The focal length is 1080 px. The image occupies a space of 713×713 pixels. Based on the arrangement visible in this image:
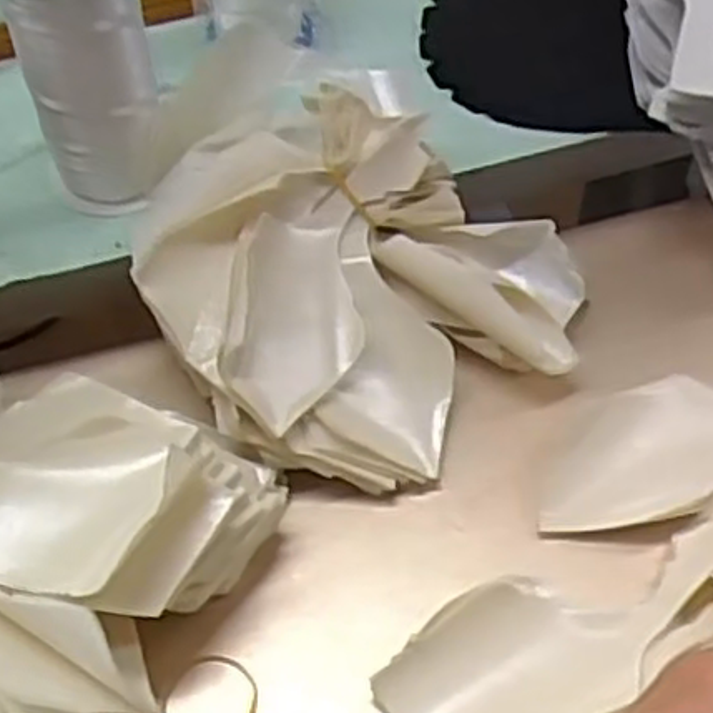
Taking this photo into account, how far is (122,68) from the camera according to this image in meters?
0.571

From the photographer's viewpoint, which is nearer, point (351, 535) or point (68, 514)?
point (68, 514)

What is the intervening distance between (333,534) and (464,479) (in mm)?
74

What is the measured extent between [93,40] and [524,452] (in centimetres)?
30.5

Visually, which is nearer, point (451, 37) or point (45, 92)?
point (45, 92)

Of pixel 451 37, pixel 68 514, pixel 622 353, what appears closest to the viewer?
pixel 68 514

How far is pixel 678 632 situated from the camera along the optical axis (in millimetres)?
502

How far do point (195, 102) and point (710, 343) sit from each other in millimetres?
315

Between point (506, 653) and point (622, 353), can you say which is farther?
point (622, 353)

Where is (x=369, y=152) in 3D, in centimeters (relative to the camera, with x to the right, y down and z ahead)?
(0.7, -11.1, 58.9)

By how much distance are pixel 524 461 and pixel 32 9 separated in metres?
0.332

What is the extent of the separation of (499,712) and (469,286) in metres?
0.214

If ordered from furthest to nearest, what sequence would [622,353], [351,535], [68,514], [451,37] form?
1. [451,37]
2. [622,353]
3. [351,535]
4. [68,514]

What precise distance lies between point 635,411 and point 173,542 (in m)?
0.254

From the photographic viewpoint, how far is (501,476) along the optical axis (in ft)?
1.832

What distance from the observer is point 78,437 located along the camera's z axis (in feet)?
1.568

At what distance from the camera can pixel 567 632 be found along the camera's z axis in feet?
1.643

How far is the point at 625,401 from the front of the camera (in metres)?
0.576

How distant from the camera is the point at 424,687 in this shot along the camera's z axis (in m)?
0.485

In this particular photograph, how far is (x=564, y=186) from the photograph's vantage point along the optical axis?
2.237 ft

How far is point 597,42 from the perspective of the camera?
736mm

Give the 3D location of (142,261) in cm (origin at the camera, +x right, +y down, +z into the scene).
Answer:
(-10.9, -4.8, 54.6)

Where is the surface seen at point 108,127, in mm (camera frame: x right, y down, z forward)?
(-136, -126, 590)
